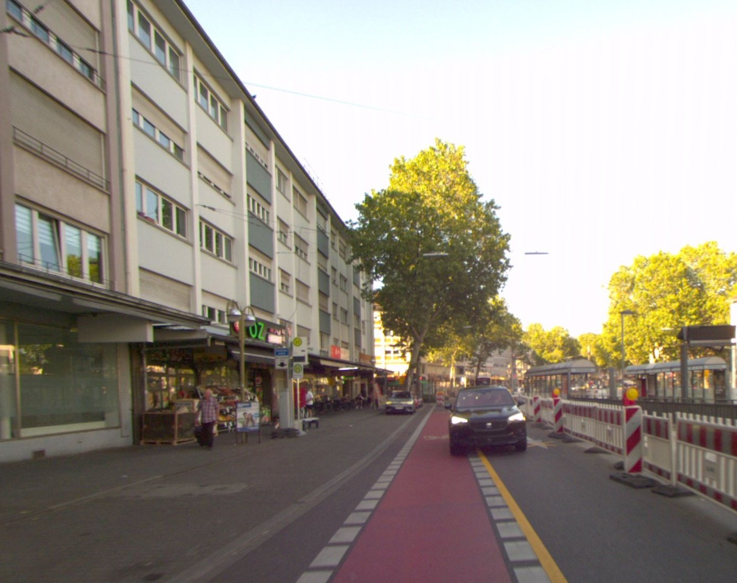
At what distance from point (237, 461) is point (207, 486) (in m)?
3.17

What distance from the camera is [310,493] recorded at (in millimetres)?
8203

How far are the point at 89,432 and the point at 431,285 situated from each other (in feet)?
91.3

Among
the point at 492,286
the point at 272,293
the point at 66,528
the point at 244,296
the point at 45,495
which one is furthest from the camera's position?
the point at 492,286

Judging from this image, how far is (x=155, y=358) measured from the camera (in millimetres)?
17311

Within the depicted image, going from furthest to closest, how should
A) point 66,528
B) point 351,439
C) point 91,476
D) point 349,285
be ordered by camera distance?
point 349,285, point 351,439, point 91,476, point 66,528

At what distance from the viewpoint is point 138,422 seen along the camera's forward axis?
627 inches

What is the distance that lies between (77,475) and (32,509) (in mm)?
3234

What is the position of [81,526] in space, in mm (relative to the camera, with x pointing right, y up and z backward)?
(-3663, -3109, -6864)

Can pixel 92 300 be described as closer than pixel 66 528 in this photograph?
No

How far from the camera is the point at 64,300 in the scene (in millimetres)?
11107

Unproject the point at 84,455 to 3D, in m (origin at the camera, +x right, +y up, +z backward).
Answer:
(-7.12, -4.34, -13.91)

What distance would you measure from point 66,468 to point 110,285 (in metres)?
5.72

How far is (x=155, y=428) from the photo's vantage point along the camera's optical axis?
15581mm

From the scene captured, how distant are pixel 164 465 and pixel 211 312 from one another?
12835 mm

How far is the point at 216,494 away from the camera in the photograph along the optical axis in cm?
842

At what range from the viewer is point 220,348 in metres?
17.0

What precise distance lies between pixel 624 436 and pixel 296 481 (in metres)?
6.10

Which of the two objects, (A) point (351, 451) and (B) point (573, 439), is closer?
(B) point (573, 439)

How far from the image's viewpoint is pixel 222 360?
713 inches

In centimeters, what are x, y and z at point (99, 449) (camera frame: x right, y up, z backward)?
(-701, -436, -1443)

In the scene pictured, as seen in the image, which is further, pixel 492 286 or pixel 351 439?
pixel 492 286

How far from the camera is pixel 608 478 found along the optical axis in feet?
24.0
